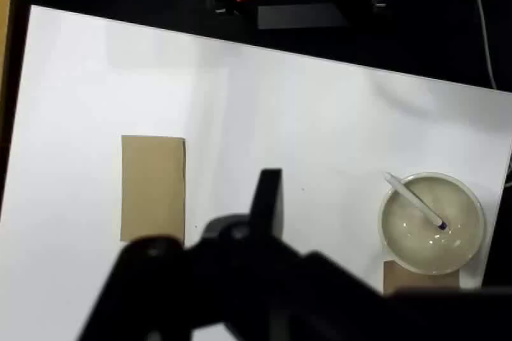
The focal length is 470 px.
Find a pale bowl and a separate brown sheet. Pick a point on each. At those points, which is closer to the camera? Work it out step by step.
Pale bowl: pixel (466, 220), depth ≈ 61.2 cm
Separate brown sheet: pixel (154, 189), depth ≈ 70.0 cm
Comparison: 61.2 < 70.0
Answer: pale bowl
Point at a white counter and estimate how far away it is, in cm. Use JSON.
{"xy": [290, 105], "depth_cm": 66.7}
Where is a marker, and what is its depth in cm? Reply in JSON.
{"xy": [415, 201], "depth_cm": 62.0}
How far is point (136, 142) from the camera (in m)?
0.70
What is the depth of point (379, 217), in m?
0.63
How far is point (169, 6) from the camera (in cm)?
145.4
